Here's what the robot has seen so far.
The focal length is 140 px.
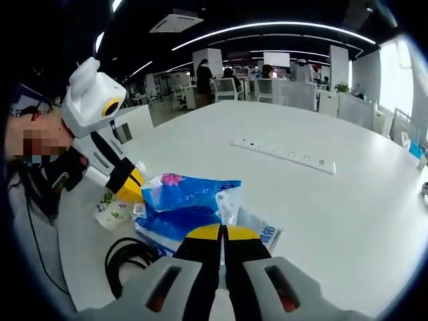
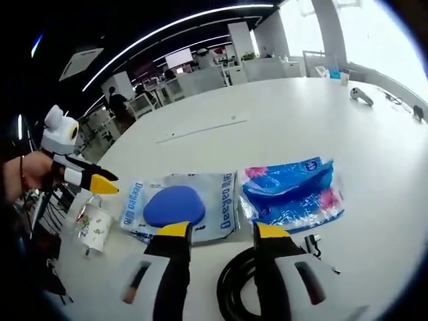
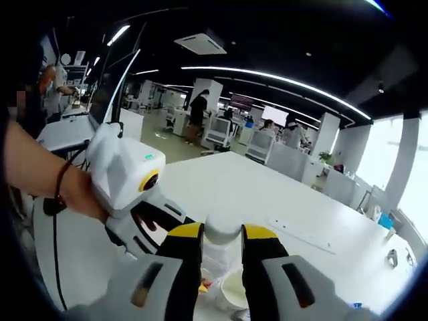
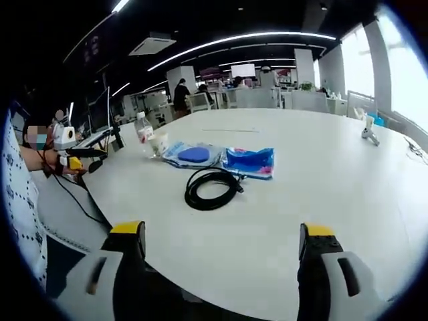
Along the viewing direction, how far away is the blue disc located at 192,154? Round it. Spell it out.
Forty-four centimetres
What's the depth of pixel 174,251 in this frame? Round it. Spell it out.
Eighteen centimetres
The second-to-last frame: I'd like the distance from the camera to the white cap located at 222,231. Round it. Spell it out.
Eleven centimetres
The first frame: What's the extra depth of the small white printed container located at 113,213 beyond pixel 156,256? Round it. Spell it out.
Three centimetres
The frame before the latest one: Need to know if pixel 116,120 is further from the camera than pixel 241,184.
No
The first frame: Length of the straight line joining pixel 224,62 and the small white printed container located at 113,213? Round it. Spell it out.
Six hundred twenty-eight centimetres
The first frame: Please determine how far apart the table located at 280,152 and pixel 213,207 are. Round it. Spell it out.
Twenty-seven centimetres
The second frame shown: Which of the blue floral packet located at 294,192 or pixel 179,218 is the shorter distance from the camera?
The blue floral packet located at 294,192
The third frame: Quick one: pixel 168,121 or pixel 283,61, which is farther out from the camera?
Pixel 168,121
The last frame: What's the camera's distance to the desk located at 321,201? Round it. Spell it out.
Twenty-one centimetres
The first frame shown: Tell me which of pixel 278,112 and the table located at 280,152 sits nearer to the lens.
The table located at 280,152
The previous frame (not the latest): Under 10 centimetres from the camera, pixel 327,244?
No
